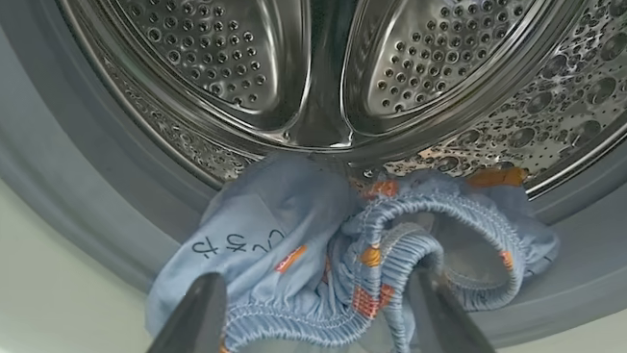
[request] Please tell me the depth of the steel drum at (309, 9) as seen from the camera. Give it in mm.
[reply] 410 millimetres
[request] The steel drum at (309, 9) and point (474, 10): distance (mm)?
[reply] 146 millimetres
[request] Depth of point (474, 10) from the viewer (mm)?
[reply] 421 millimetres
